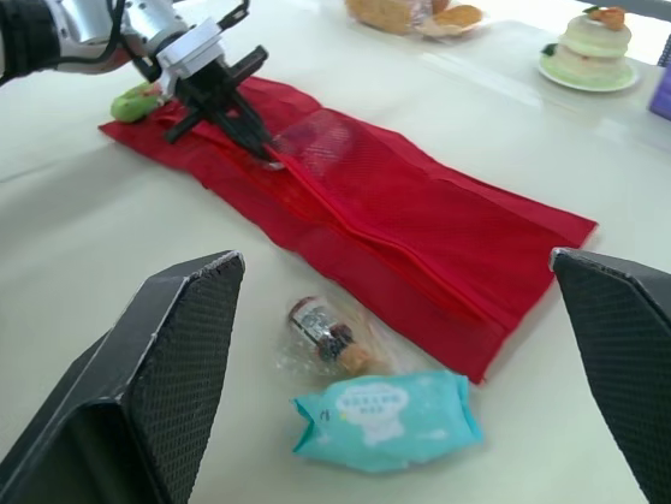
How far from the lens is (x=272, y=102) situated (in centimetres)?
51.6

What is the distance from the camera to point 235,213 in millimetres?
417

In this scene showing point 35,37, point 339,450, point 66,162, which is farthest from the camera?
point 66,162

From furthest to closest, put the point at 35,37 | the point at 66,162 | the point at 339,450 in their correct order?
the point at 66,162, the point at 35,37, the point at 339,450

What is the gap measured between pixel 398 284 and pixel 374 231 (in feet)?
0.176

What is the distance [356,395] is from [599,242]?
0.240 metres

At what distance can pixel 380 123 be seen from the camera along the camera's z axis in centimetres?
49.7

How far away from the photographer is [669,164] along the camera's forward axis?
0.440m

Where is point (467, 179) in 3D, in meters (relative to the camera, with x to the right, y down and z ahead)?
(0.119, -0.065, 0.421)

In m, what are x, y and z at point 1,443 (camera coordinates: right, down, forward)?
(-0.196, 0.112, 0.281)

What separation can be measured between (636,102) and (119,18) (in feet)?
1.795

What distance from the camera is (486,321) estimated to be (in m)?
0.318

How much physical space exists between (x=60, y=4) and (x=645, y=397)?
484 millimetres

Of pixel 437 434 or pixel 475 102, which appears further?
pixel 475 102

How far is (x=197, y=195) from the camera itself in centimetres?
43.6

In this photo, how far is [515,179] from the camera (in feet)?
1.389

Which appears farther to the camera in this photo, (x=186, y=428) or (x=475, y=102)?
(x=475, y=102)

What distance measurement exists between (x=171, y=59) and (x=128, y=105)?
0.493 ft

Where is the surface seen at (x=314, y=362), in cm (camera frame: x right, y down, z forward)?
(-1.4, 7.2, 30.9)

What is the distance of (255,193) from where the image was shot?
426mm

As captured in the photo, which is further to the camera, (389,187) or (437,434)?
(389,187)

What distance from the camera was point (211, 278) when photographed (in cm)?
8.3

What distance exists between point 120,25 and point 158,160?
0.407ft
